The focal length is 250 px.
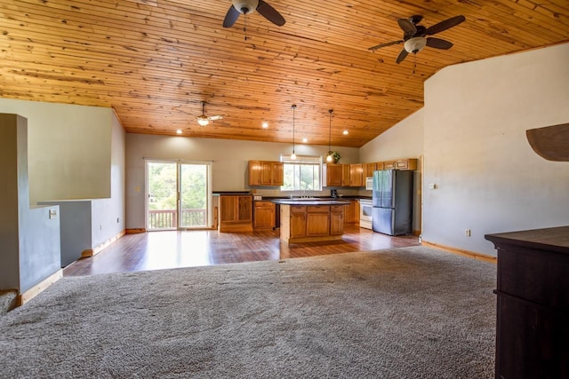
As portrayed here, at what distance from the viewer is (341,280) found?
334 centimetres

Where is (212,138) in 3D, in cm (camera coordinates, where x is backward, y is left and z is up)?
(-766, 222, 158)

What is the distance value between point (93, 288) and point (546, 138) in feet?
14.0

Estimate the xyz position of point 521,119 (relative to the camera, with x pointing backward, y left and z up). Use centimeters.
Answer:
(-388, -368, 109)

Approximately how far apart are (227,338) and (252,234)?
475 cm

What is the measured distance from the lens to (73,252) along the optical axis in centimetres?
450

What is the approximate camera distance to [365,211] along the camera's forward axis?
7750mm

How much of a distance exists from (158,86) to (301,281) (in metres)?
4.60

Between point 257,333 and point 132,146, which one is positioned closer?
point 257,333

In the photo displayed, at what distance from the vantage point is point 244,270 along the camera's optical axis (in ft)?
12.3

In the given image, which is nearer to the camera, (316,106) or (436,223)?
(436,223)

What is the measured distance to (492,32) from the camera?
3.66 m

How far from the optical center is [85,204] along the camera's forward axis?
4.55 meters

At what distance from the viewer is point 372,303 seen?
8.79 ft

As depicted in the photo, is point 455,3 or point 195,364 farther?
point 455,3

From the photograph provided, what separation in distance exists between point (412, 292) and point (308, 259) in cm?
172

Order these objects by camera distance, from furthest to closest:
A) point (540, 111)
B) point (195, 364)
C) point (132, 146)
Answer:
point (132, 146) → point (540, 111) → point (195, 364)

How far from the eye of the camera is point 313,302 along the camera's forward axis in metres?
2.70

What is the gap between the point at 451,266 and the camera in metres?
3.93

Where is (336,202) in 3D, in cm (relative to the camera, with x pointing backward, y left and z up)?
(-579, -120, -31)

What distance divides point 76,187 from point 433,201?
7475 mm

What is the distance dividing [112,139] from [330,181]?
629 cm

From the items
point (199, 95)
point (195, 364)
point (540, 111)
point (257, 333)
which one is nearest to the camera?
point (195, 364)
